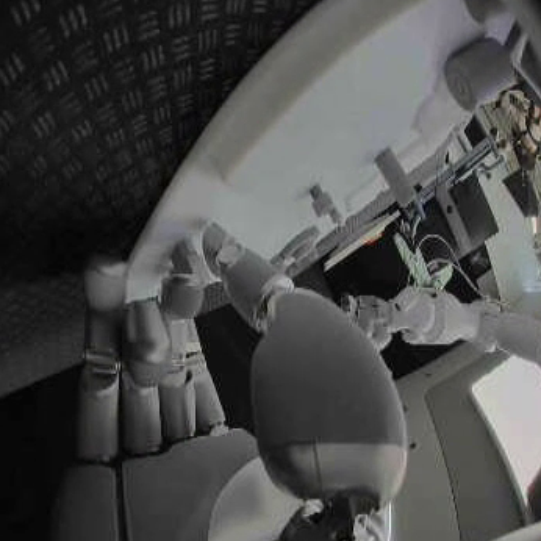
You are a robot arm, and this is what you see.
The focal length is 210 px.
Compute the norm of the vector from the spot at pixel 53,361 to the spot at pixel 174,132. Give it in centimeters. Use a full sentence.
As the crow flies, the spot at pixel 53,361 to the spot at pixel 174,132 is 19.3 centimetres.

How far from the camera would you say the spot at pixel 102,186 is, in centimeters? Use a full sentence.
The camera sees the spot at pixel 102,186 at a depth of 6.1 centimetres.

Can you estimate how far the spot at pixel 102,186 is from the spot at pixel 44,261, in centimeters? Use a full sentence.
The direct distance between the spot at pixel 44,261 and the spot at pixel 102,186 works out to 4.1 centimetres.

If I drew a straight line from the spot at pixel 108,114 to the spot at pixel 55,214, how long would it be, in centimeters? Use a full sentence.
A string stretched from the spot at pixel 108,114 to the spot at pixel 55,214 would measure 3.8 centimetres.

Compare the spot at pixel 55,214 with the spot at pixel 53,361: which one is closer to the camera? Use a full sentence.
Comparing the spot at pixel 55,214 and the spot at pixel 53,361, the smaller distance from the camera belongs to the spot at pixel 55,214.

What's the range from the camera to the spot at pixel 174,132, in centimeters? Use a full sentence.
The camera is separated from the spot at pixel 174,132 by 6.7 centimetres.

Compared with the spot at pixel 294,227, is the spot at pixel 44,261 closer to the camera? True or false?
True

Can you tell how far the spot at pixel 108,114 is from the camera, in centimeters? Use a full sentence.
In camera coordinates, the spot at pixel 108,114 has a depth of 4.5 centimetres.

